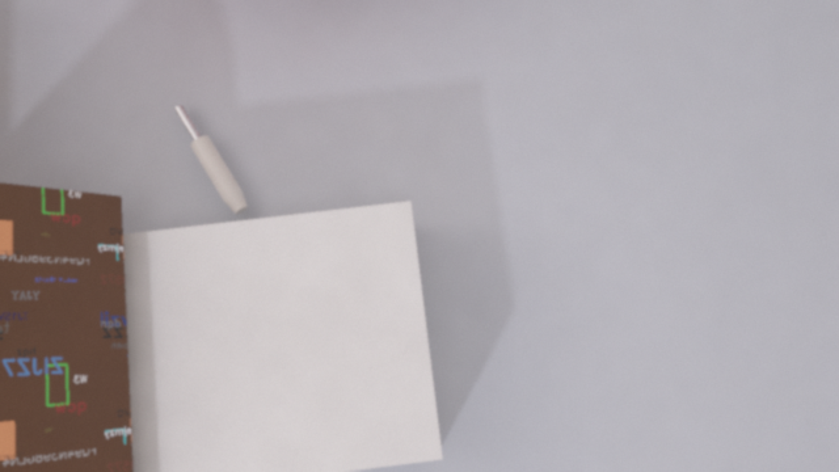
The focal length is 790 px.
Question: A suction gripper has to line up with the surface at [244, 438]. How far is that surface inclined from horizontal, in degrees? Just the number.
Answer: 0

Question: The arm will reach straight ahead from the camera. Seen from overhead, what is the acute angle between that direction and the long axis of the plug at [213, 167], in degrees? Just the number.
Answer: 34

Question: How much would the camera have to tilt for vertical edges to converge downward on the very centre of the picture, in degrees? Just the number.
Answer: 12

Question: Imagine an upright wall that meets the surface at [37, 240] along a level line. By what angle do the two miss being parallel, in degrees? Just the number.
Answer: 44

